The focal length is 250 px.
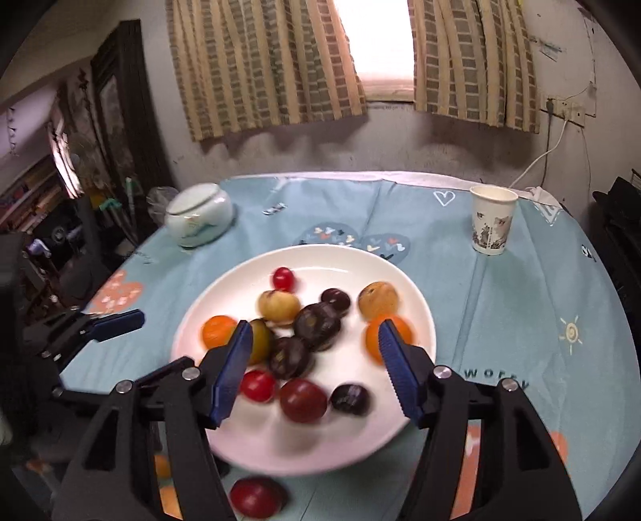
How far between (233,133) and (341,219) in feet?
3.220

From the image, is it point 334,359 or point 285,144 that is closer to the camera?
point 334,359

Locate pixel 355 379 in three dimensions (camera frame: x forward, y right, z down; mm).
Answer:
(197, 33, 103)

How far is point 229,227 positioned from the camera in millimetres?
447

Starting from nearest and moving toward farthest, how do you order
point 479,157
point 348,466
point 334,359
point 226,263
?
point 348,466
point 334,359
point 226,263
point 479,157

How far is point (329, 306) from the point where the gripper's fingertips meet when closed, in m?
0.099

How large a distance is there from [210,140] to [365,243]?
1.181 metres

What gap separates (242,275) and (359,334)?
16.0 centimetres

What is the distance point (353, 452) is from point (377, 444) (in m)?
0.018

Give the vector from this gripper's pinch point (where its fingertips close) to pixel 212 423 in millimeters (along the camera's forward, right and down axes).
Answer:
(-71, -33, 13)

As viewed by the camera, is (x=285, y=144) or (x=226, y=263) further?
(x=285, y=144)

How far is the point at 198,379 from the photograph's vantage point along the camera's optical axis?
0.069m

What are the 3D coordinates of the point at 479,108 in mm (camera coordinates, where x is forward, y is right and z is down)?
(519, 494, -467)

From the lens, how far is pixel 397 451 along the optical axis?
0.141 m

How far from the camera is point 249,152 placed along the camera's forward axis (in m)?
1.100

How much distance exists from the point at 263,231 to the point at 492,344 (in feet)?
1.211

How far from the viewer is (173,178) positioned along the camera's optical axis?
1387 millimetres

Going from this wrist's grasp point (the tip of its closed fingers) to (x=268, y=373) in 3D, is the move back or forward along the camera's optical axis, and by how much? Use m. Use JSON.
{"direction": "forward", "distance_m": 0.063}

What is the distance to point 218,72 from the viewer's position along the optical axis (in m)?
0.789

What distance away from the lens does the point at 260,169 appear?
1.139 m

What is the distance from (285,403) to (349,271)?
0.166m

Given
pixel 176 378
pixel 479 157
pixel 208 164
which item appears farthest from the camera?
pixel 208 164

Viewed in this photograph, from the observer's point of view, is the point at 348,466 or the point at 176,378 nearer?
the point at 176,378

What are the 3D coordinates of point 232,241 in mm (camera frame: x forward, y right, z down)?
(405, -146, -35)

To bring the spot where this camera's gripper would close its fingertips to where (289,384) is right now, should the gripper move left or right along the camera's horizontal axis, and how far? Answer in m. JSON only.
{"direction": "left", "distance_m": 0.022}

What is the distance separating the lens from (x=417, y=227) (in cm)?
35.0

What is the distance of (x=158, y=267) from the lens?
0.388 meters
